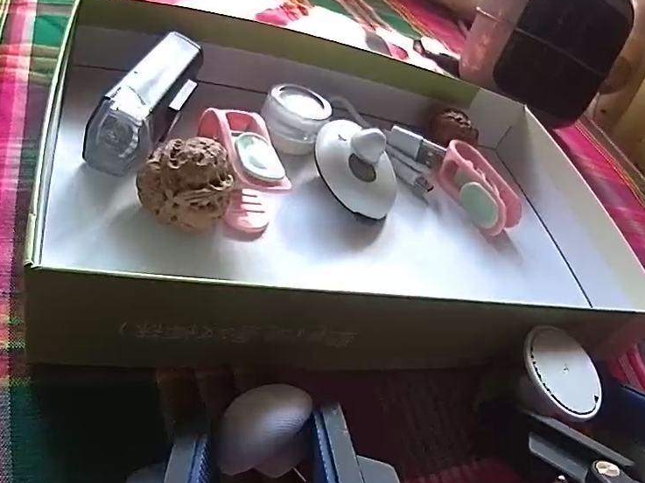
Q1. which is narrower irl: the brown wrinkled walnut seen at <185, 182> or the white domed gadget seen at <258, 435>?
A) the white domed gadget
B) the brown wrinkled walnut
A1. A

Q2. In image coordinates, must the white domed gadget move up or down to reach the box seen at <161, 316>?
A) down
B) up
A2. B

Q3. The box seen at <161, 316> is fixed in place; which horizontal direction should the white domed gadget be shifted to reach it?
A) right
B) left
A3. B

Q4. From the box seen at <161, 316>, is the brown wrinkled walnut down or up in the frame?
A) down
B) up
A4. B

